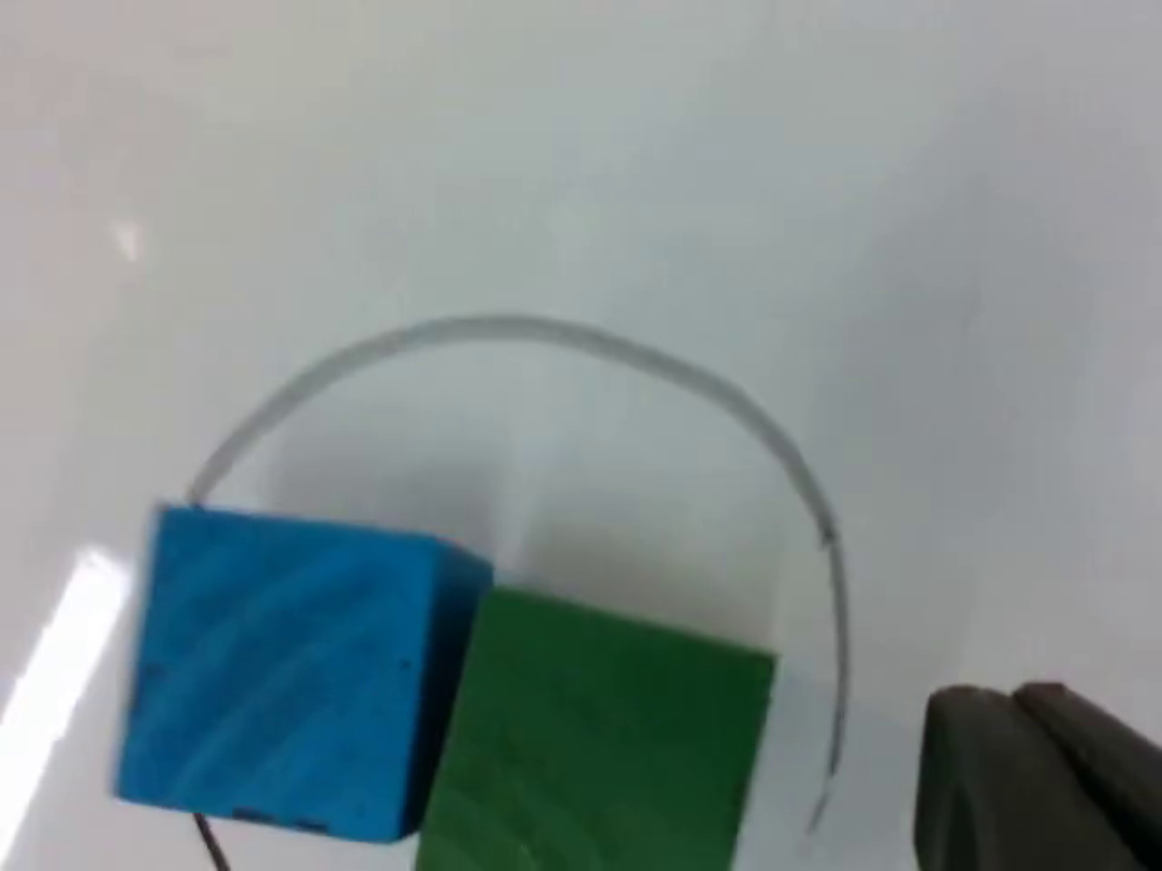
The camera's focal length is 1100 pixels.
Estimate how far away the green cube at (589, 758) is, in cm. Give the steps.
Real span: about 4.7 cm
Edge pixels: (451, 726), (745, 795)
Span in the image = sqrt((745 - 451)^2 + (795 - 726)^2) = 302 px
Depth = focal length * real span / span in the image = 1100 * 4.7 / 302 = 17.1 cm
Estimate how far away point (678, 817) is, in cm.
17.0
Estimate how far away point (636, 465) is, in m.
0.226
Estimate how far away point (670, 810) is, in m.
0.170
